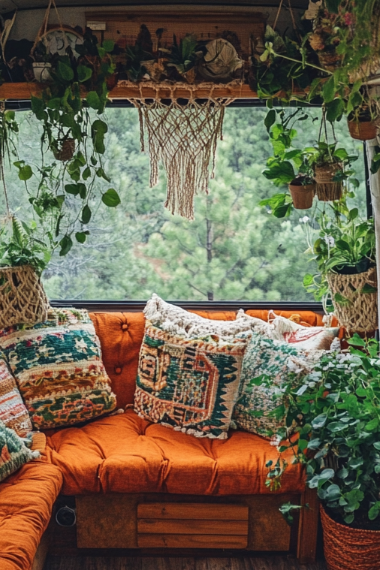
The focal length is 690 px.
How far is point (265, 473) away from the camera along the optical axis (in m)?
2.74

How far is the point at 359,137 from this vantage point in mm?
2826

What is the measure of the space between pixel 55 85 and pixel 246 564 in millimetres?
2150

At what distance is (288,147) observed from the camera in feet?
10.1

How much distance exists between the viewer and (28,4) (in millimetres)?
3129

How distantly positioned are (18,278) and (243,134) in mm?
1347

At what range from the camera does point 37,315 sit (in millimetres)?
3140

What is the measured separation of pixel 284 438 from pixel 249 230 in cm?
118

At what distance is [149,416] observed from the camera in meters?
3.14

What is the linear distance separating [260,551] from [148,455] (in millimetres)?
640

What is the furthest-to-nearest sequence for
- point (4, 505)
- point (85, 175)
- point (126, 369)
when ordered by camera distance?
point (126, 369)
point (85, 175)
point (4, 505)

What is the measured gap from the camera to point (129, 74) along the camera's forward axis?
2.94 meters

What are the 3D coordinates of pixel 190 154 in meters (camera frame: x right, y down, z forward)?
(0.00, -0.60, 3.21)

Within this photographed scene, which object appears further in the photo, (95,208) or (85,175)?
(95,208)

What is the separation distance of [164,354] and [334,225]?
40.9 inches

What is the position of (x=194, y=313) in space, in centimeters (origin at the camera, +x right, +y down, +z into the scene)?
(2, 15, 351)

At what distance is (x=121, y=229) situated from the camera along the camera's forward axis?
141 inches

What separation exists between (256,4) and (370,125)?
0.84 metres

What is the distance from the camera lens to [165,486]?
2.75 meters

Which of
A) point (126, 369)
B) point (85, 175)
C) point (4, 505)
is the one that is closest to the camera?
point (4, 505)

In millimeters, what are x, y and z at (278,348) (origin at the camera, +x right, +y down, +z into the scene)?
(393, 286, 3091)

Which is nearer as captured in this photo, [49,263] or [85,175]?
[85,175]
